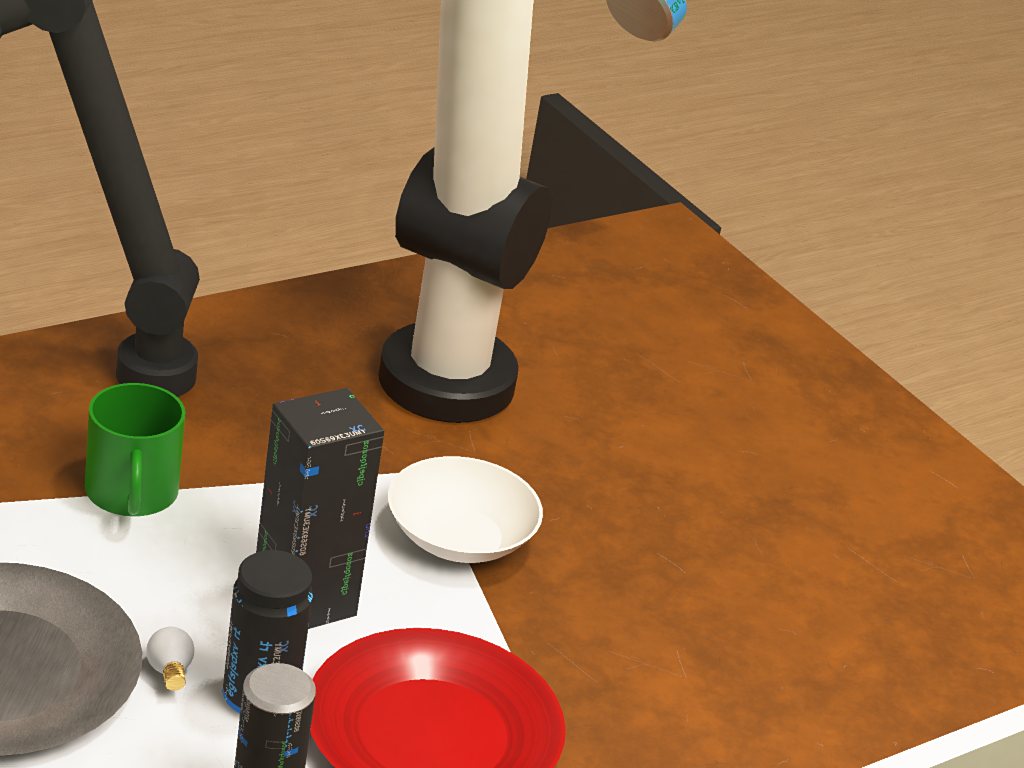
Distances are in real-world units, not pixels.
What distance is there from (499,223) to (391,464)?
252mm

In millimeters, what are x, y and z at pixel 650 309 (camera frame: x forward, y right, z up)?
(2356, 151, 81)

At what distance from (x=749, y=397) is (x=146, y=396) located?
0.646 meters

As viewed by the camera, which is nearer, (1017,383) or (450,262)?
(450,262)

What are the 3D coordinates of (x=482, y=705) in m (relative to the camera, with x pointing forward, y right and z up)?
(1.788, -0.024, -0.266)

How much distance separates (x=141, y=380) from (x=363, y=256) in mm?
1573

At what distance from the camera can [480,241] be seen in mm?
2013

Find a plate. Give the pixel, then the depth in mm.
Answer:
[434, 704], 1780 mm

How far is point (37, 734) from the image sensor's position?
1672mm

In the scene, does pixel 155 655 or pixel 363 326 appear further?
pixel 363 326

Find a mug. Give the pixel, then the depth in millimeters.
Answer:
(134,461), 1870 millimeters

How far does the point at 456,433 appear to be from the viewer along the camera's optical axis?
6.919ft

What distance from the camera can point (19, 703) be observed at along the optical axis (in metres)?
1.707

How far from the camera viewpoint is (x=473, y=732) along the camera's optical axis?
1760 mm

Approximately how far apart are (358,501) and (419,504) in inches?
8.25

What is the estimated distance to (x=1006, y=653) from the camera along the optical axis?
1959mm

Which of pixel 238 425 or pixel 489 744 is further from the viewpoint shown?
pixel 238 425

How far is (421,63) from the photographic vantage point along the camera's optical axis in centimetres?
425.0

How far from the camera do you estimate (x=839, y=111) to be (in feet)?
14.315
